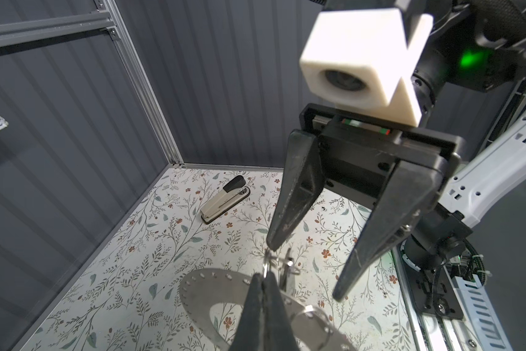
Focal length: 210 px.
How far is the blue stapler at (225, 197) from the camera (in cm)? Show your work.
Physical span ~ 14.6 cm
Edges: (201, 214), (246, 183)
Span in the image = sqrt((246 - 201)**2 + (214 - 183)**2) = 55 px
Distance = focal length * physical span / span in the image = 210 * 14.6 / 55 = 55.7 cm
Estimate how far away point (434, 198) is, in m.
0.113
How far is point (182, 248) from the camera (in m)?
0.521
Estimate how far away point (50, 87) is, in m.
0.462
